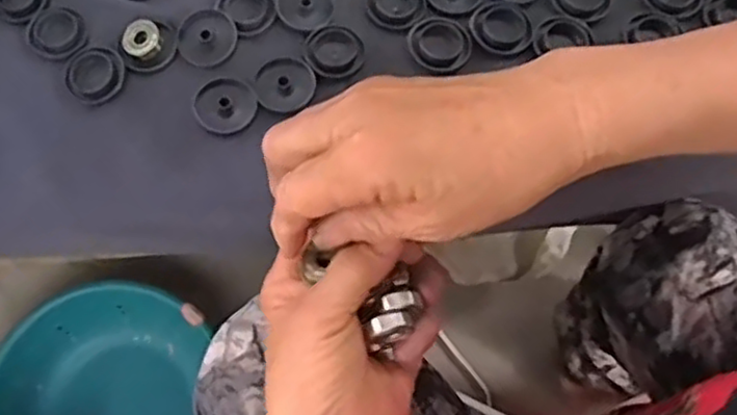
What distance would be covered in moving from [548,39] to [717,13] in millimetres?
99

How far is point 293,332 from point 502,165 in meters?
0.111

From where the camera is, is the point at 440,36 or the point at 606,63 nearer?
the point at 606,63

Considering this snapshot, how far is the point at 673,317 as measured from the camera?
1.560 ft

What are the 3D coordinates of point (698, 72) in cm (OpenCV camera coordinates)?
(11.8, -4.9, 27.3)

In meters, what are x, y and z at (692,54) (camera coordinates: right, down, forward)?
(0.119, -0.057, 0.281)

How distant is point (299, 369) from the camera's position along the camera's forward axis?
11.58 inches

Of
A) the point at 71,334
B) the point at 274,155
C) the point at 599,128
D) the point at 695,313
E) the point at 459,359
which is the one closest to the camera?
the point at 599,128

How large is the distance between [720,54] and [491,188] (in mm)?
99

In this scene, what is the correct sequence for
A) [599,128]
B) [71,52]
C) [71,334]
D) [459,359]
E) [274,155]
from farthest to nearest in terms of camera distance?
[459,359], [71,334], [71,52], [274,155], [599,128]

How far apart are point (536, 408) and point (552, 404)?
1.9 centimetres

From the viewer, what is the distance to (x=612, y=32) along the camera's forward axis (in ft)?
1.365

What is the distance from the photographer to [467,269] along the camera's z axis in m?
0.787

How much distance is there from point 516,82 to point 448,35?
0.139 m

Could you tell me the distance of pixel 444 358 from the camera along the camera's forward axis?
0.831 m

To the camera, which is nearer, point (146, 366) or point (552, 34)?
point (552, 34)

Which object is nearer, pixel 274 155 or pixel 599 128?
pixel 599 128

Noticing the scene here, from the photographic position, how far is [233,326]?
0.389 meters

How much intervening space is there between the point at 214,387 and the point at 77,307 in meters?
0.455

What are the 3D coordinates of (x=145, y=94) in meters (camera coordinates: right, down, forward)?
(-0.122, -0.062, 0.375)

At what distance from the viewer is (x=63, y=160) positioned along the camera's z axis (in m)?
0.360

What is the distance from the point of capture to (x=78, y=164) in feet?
1.186

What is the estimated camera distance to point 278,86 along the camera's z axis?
0.384 m
